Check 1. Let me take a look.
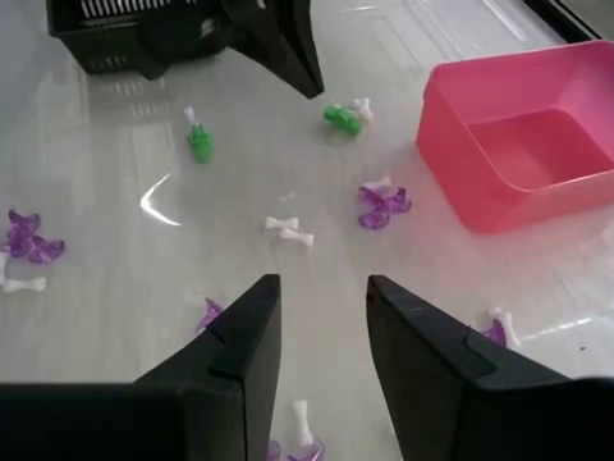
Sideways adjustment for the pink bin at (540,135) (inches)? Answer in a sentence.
That's 8.4 inches right.
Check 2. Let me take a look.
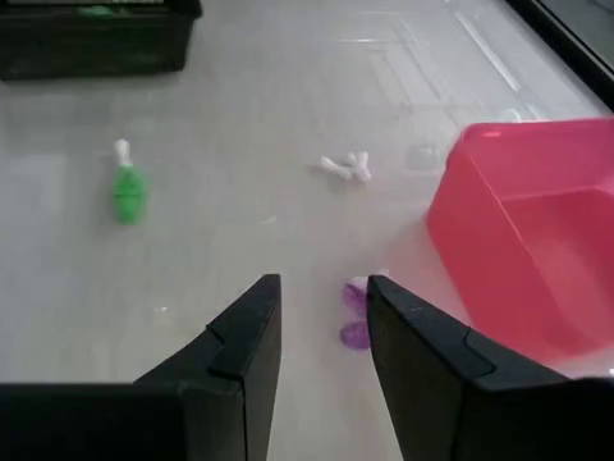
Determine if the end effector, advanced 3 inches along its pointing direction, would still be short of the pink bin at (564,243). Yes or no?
yes
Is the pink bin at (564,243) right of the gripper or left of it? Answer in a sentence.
Pretty sure it's right.
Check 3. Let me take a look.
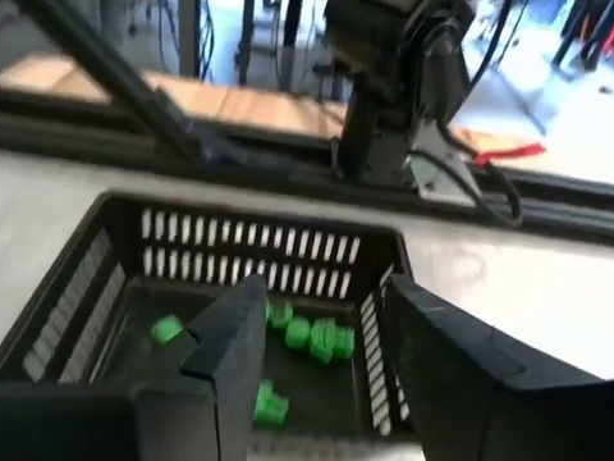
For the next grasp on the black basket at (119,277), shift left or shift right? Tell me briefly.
The black basket at (119,277)? left.
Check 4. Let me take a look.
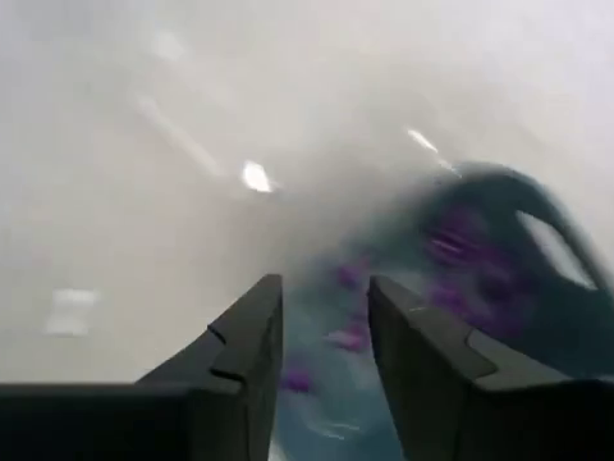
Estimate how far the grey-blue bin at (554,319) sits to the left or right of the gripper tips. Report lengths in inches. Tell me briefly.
3.8 inches right.
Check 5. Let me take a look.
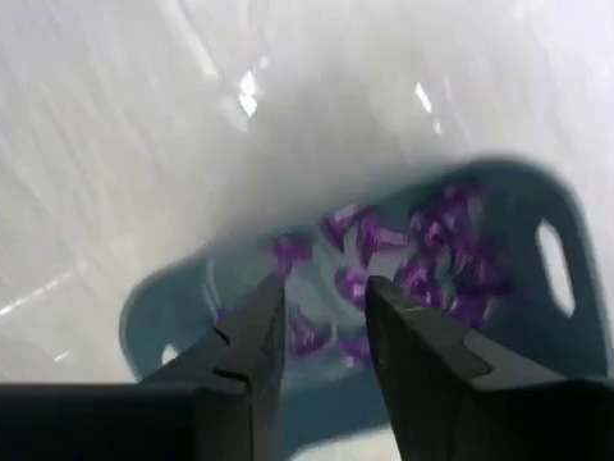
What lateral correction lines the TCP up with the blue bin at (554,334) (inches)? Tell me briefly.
About 3.3 inches right, I think.
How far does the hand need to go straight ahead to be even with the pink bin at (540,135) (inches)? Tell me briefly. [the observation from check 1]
11.3 inches.
